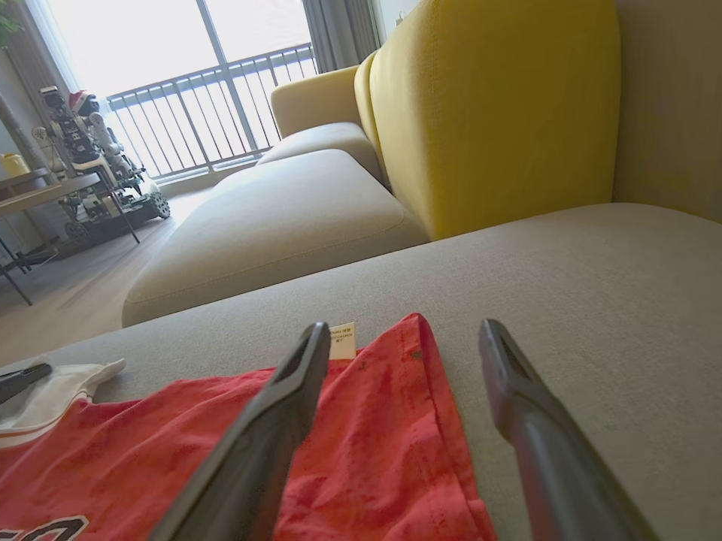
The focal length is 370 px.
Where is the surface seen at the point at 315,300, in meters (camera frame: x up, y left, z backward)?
(-0.029, 0.044, -0.372)

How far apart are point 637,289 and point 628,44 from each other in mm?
396

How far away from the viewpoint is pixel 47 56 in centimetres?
270.7

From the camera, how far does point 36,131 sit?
7.447ft

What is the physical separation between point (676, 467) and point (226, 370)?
0.292 meters

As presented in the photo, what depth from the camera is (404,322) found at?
10.15 inches

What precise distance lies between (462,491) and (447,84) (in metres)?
0.508

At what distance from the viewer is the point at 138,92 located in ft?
10.258

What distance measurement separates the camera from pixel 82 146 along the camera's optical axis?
92.98 inches

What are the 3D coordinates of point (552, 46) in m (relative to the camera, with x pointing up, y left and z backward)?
(0.294, -0.250, -0.461)

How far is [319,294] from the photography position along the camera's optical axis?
0.382m

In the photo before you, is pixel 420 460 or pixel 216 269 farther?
pixel 216 269

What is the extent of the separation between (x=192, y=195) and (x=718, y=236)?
339.5cm

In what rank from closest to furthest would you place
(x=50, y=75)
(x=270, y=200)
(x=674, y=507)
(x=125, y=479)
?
(x=674, y=507), (x=125, y=479), (x=270, y=200), (x=50, y=75)

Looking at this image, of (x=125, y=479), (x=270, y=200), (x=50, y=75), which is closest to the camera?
(x=125, y=479)

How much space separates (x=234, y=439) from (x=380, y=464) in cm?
13.9

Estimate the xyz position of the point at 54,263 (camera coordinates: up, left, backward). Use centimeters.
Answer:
(4.3, 186.1, -239.7)

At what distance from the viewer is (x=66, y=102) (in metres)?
2.269

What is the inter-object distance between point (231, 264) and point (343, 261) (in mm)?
189

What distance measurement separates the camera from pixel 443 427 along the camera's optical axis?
0.642 feet

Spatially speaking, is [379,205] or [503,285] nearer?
[503,285]

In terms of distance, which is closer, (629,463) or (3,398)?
(629,463)

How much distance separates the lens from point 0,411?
0.315 m
